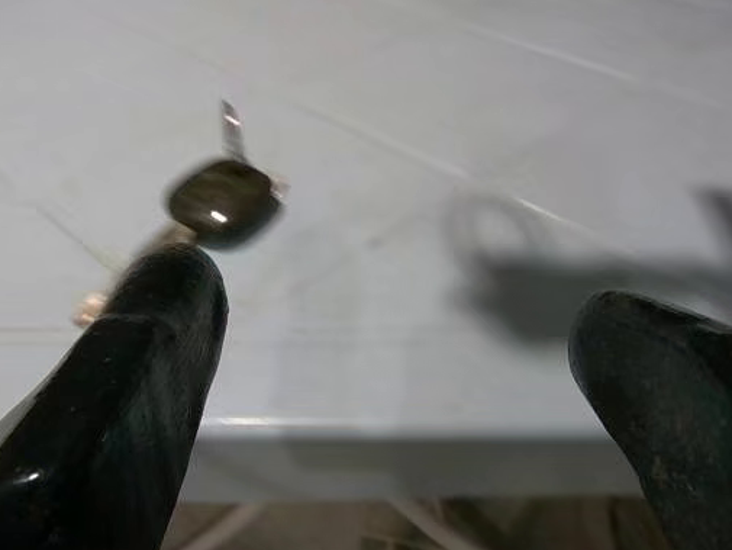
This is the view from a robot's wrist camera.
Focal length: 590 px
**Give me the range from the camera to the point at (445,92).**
26.5 cm.

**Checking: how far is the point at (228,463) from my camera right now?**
16.0 cm.

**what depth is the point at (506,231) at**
20.1 cm.

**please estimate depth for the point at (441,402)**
15.6 cm.

